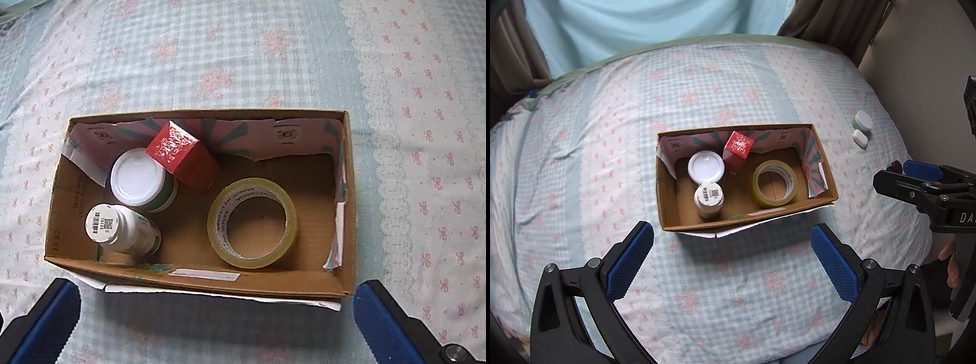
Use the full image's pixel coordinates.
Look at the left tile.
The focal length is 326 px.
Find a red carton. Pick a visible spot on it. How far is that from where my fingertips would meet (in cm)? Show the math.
Where the fingertips would meet: at (217, 280), depth ≈ 12.9 cm
Red carton: at (183, 153), depth ≈ 30.3 cm
Ahead = object depth − fingertip depth = 30.3 − 12.9 = 17.4 cm
Right of the fingertips ≈ -3.1 cm
Down from the fingertips ≈ -7.1 cm
Distance = √(ahead² + right² + down²) = √(17.4² + (-3.1)² + (-7.1)²) = 19.0 cm
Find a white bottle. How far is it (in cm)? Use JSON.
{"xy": [118, 228], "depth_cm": 29.9}
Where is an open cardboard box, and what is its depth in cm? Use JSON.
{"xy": [346, 210], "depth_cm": 26.1}
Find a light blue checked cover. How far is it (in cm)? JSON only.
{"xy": [266, 4], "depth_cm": 44.5}
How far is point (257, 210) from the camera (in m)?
0.374
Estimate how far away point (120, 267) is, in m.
0.314
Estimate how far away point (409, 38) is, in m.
0.370
